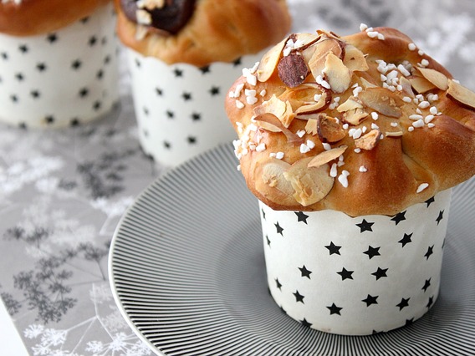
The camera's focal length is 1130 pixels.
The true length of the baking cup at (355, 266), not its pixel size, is 0.062 m.
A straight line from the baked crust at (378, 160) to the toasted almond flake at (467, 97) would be 0.047 m long.
